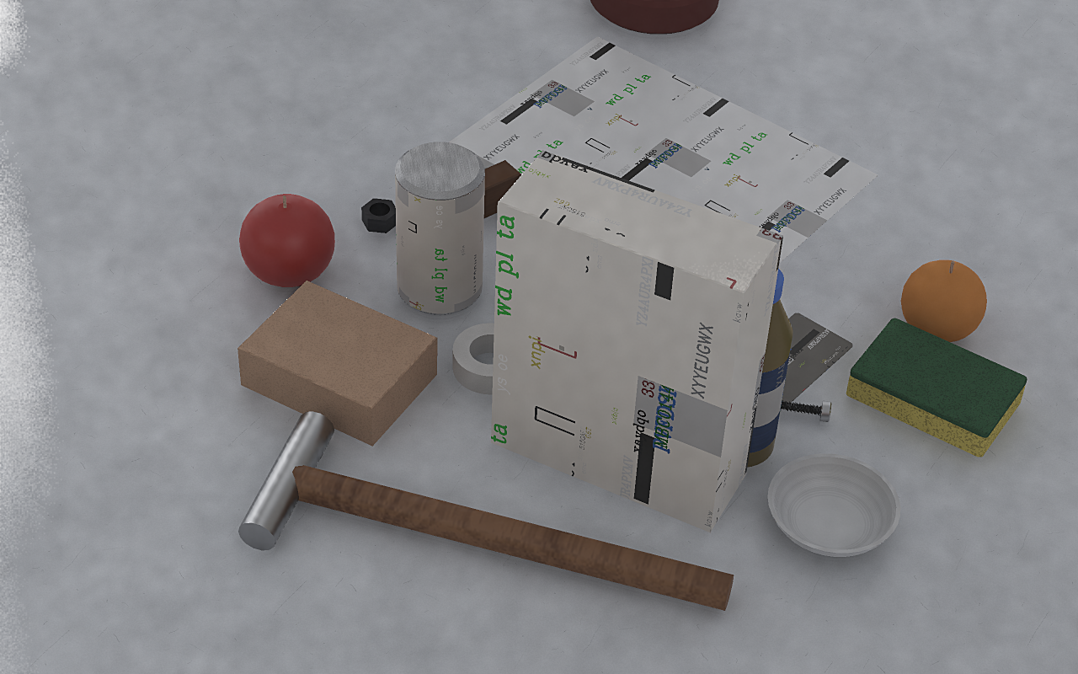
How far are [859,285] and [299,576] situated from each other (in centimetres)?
51.4

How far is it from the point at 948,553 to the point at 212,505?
20.04 inches

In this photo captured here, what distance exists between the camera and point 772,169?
1694mm

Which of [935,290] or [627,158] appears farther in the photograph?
[627,158]

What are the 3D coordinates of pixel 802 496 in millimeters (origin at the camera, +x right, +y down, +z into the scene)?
(184, 112, 1422)

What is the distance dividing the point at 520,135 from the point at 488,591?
19.46 inches

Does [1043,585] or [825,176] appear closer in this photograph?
[1043,585]

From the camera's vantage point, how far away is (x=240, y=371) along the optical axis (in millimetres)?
1478

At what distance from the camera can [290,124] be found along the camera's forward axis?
171.6 centimetres

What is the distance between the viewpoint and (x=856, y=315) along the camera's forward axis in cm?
156.8

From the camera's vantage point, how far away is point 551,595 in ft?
4.454

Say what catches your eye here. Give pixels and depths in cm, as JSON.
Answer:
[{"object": "sponge", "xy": [936, 387], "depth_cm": 147.5}, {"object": "box", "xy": [629, 336], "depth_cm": 131.9}]

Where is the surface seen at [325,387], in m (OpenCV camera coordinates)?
(-0.151, 0.035, 1.436)

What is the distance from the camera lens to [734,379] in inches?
51.41

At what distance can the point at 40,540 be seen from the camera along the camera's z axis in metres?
1.376

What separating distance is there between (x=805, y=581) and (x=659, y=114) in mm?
520

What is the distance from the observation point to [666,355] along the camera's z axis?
4.309 ft

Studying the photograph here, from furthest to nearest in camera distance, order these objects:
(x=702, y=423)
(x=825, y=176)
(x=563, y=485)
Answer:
(x=825, y=176)
(x=563, y=485)
(x=702, y=423)
